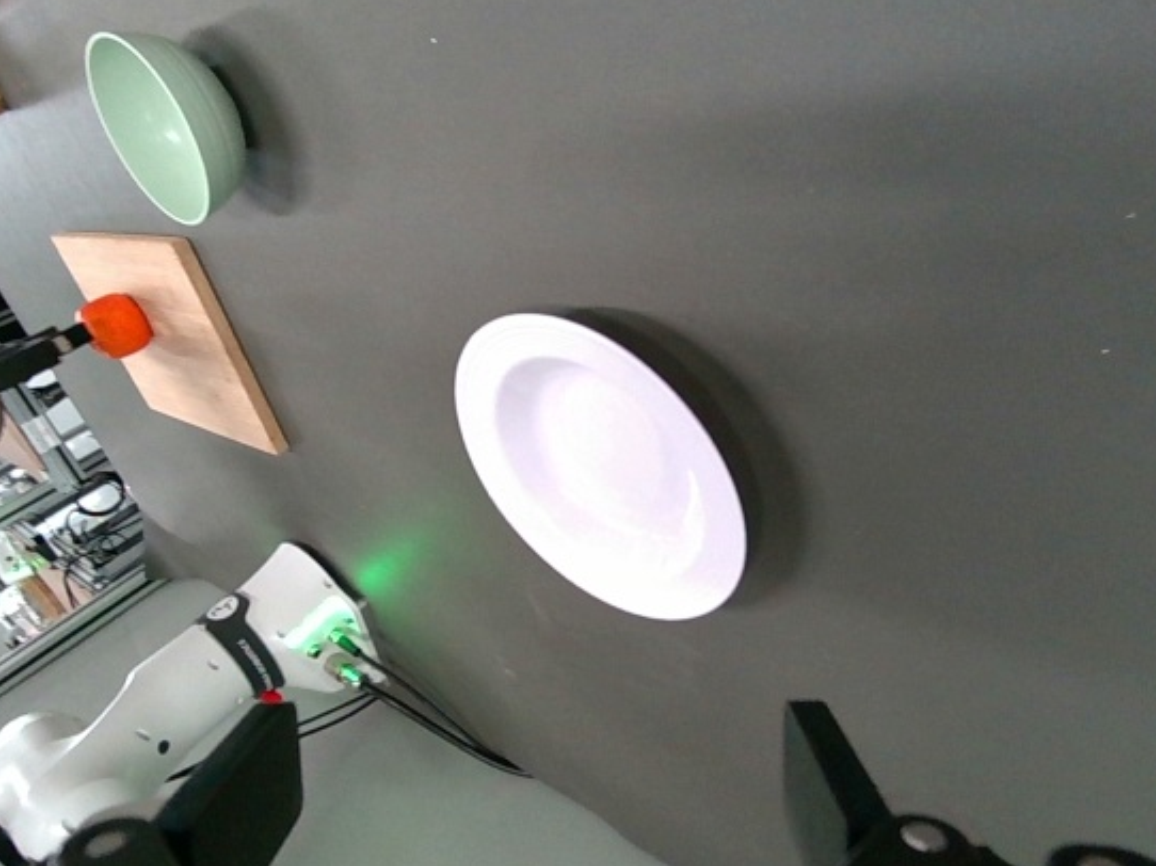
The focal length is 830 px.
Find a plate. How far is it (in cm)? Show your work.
Location: (589, 455)
Opposite edges: (472, 339), (728, 595)
Apparent size = sqrt((728 - 472)^2 + (595 - 339)^2) = 362 px
Physical size: about 21.4 cm
Distance = focal length * physical size / apparent size = 830 * 21.4 / 362 = 49.1 cm
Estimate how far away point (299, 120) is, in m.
0.552
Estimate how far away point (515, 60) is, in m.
0.410
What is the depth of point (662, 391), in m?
0.418
